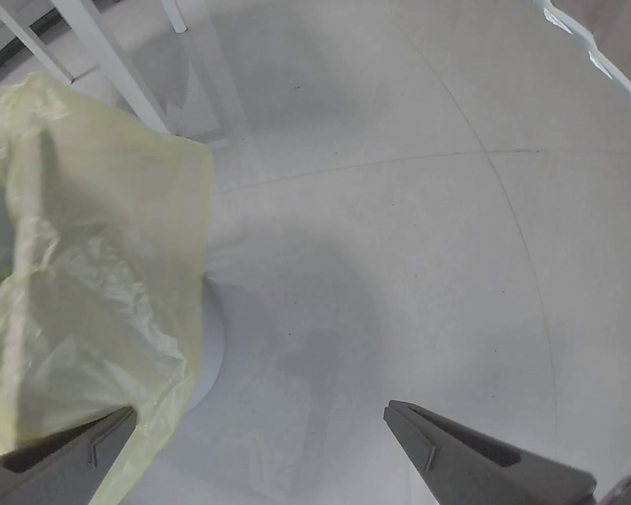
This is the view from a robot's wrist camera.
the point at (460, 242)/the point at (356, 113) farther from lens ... The point at (356, 113)
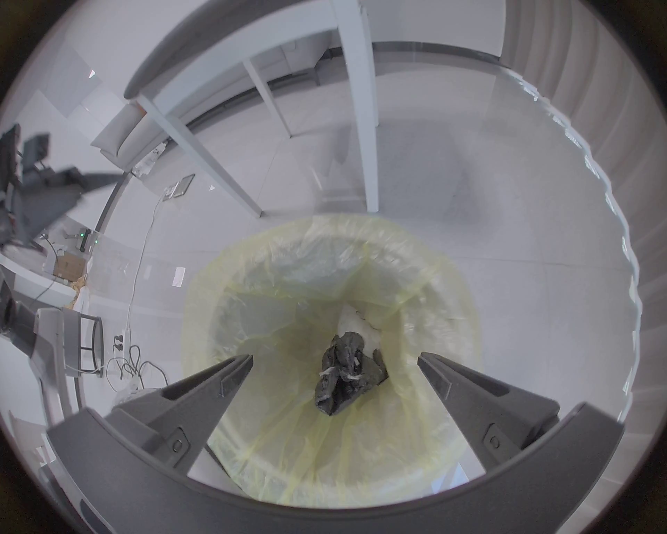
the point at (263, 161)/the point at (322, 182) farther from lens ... The point at (263, 161)
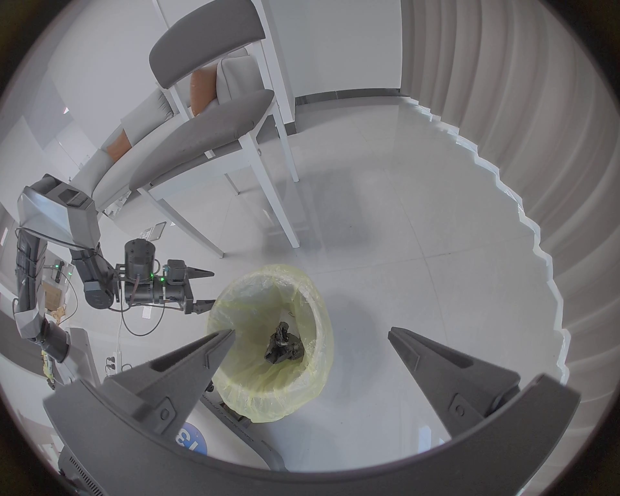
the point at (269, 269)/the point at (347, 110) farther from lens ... The point at (347, 110)
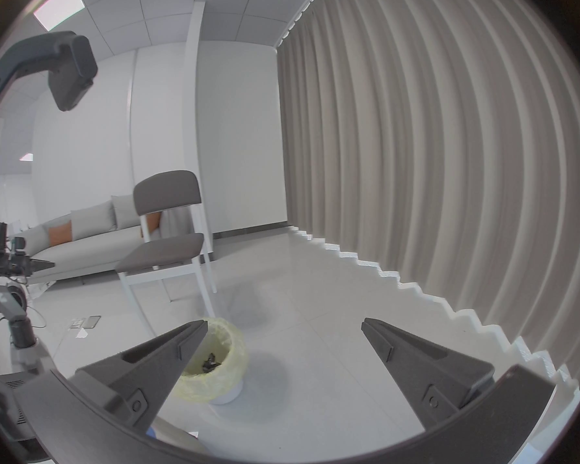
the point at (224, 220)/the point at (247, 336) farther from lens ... The point at (224, 220)
